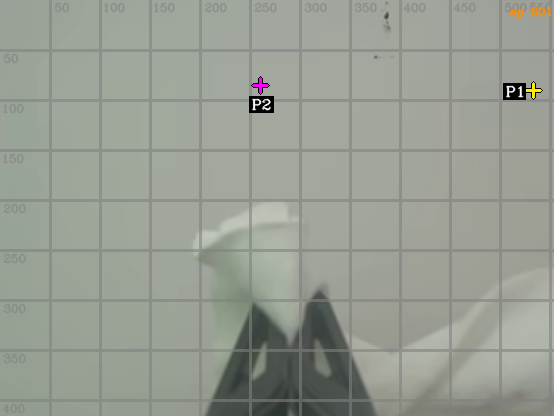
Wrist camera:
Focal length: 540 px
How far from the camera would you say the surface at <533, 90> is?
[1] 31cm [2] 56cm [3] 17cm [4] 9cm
1
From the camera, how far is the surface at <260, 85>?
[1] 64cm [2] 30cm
2
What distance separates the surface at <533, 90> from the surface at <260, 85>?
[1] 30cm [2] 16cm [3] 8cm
2
